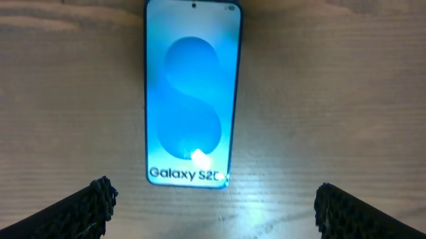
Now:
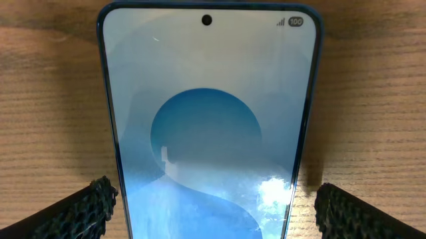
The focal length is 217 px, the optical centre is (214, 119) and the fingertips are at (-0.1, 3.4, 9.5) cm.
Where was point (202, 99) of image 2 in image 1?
[190, 43]
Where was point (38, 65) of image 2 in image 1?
[109, 25]
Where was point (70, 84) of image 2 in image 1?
[124, 36]
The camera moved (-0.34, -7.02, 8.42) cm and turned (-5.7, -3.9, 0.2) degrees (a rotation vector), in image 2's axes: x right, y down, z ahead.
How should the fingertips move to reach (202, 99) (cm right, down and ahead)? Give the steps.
In image 1: (190, 43)
Lens distortion: small
Corrected for the turn = (190, 43) rotated by (5.7, 3.9, -0.2) degrees = (204, 18)
Disparity in y = 18 - 99 = -81 px
Pixels from centre = 18 - 119 = -101 px
Depth = (focal length * move down - pixels from centre * move ahead) / disparity = (217 * (-7.02) - (-101) * 8.42) / (-81) = (-1523.34 - (-850.42)) / (-81) = -672.92 / (-81) = 8.3 cm
Right of the camera = (x - centre x) * depth / focal length = (202 - 214) * 8.3 / 217 = -0.5 cm
Down from the camera = (y - centre y) * depth / focal length = (99 - 119) * 8.3 / 217 = -0.8 cm
Offset = (right, down, depth) - fingertips = (-0.5, -0.8, 8.3) - (-0.1, 3.4, 9.5) = (-0.4, -4.2, -1.2) cm
Is that point where the fingertips would close? no
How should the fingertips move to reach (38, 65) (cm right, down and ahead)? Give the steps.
In image 1: (109, 25)
Lens distortion: small
Corrected for the turn = (109, 25) rotated by (5.7, 3.9, -0.2) degrees = (122, 2)
Disparity in x = 122 - 38 = 84 px
Pixels from centre = 122 - 214 = -92 px
Depth = (focal length * move right - pixels from centre * move ahead) / disparity = (217 * (-0.34) - (-92) * 8.42) / 84 = (-73.78 - (-774.64)) / 84 = 700.86 / 84 = 8.3 cm
Right of the camera = (x - centre x) * depth / focal length = (38 - 214) * 8.3 / 217 = -6.7 cm
Down from the camera = (y - centre y) * depth / focal length = (65 - 119) * 8.3 / 217 = -2.1 cm
Offset = (right, down, depth) - fingertips = (-6.7, -2.1, 8.3) - (-0.1, 3.4, 9.5) = (-6.6, -5.5, -1.2) cm
Is that point where the fingertips would close? no
